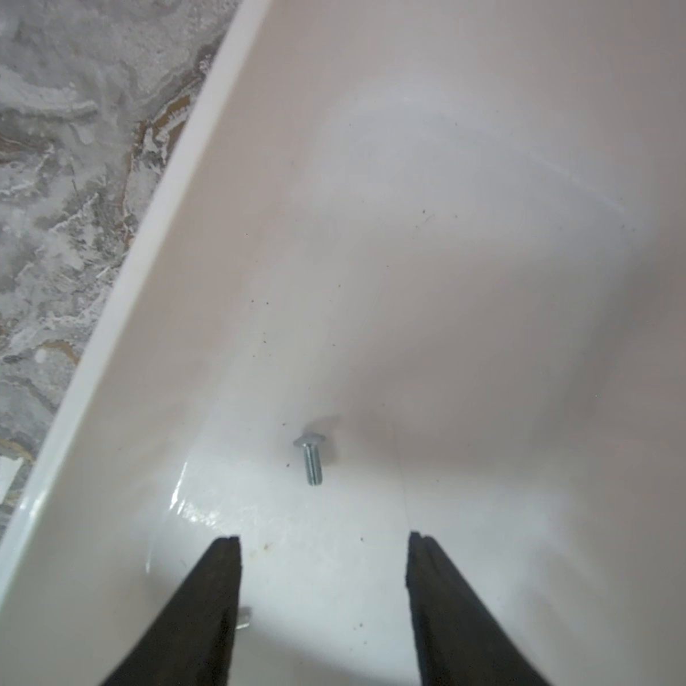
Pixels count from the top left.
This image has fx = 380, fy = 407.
Are you pointing at the screw near (x=309, y=441) closely enough that the miss is under 1 inch?
=> Yes
What's the forward offset of the screw near (x=309, y=441) from the fingertips along the tool axis? I need it in inches. Answer in a sentence.
=> To be level with the screw near (x=309, y=441), the gripper must still advance 2.1 inches.
